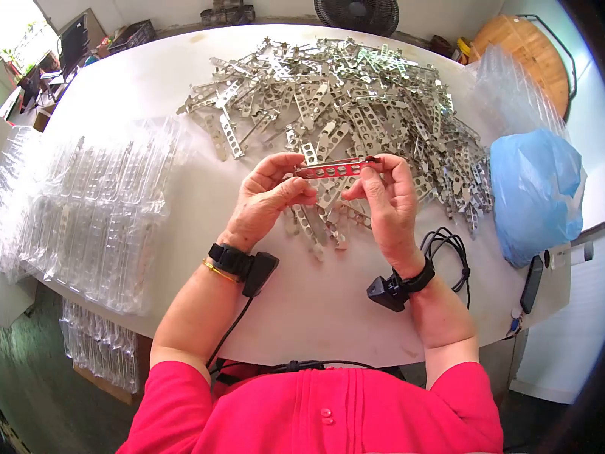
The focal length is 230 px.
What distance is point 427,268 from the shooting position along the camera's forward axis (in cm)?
28.2

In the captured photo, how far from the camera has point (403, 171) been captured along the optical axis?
0.267 metres

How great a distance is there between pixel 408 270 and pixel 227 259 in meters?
0.251

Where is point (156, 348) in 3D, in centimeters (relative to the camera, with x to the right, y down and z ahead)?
(-20.8, 18.7, 25.9)

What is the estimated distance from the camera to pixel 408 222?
0.892 feet

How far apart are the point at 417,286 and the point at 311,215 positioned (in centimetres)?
21.0

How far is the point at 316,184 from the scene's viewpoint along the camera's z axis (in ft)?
1.282

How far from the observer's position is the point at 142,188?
31.4 cm

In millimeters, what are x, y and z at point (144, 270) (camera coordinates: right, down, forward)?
(-257, 76, 314)

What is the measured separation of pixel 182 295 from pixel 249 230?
139 mm

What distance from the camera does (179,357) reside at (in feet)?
0.853

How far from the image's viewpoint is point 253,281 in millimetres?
328

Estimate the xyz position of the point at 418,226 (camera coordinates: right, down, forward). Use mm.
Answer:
(225, 2, 410)

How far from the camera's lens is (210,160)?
407 millimetres

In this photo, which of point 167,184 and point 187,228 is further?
point 187,228

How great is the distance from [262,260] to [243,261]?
2.8 centimetres

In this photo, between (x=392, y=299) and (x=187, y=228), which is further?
(x=187, y=228)

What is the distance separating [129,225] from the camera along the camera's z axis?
1.013ft

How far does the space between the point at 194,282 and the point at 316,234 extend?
0.209 meters

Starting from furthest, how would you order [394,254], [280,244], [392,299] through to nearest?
[280,244] > [392,299] > [394,254]

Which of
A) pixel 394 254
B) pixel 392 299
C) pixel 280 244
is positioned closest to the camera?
pixel 394 254

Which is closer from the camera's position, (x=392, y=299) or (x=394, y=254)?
(x=394, y=254)

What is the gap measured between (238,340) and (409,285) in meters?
0.275
